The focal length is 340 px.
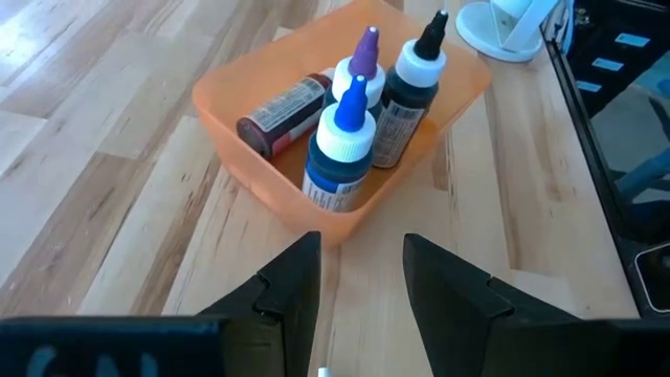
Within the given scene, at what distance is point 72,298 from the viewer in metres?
0.189

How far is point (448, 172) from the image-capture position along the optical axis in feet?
0.925

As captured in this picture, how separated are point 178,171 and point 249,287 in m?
0.201

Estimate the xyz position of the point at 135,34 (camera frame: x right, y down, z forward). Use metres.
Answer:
(-0.187, -0.147, 0.311)

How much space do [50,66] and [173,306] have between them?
0.233 metres

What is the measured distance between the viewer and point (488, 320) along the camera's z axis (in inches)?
2.37

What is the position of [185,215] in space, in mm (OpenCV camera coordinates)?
(-101, 15, 226)

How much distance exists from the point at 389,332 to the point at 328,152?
0.117m

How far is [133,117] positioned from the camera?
261 mm

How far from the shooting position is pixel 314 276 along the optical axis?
0.088m

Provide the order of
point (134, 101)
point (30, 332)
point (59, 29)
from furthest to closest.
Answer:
1. point (59, 29)
2. point (134, 101)
3. point (30, 332)

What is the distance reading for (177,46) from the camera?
0.311 metres

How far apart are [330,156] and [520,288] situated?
0.169 m

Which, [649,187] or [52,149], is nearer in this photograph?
[52,149]

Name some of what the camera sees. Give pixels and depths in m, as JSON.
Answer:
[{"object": "dark red bottle", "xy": [280, 110], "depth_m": 0.231}]

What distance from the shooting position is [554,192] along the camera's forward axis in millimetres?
289

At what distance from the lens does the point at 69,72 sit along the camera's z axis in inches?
10.81

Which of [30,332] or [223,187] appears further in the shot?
[223,187]
